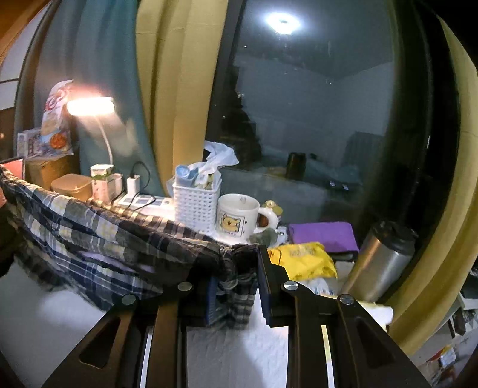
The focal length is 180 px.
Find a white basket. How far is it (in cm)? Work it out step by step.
Location: (194, 205)
Opposite edges: (174, 209), (217, 206)
Span in pixels = √((217 - 174)² + (209 - 206)²) = 43 px
Real span ≈ 9.6 cm
Depth = focal length · real span / span in pixels = 180 · 9.6 / 43 = 40.2 cm
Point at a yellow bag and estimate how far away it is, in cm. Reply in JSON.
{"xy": [307, 260], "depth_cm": 29.0}
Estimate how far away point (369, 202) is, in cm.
72.8
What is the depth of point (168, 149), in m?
0.439
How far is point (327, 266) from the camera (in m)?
0.285
